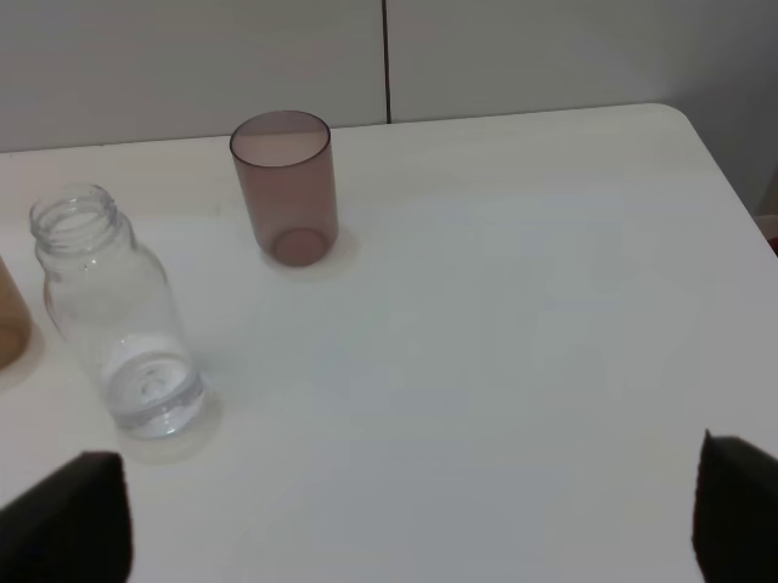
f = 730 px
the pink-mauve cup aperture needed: 6 cm
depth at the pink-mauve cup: 50 cm
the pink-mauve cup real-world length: 11 cm
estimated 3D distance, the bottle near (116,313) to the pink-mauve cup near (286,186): 16 cm
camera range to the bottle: 38 cm
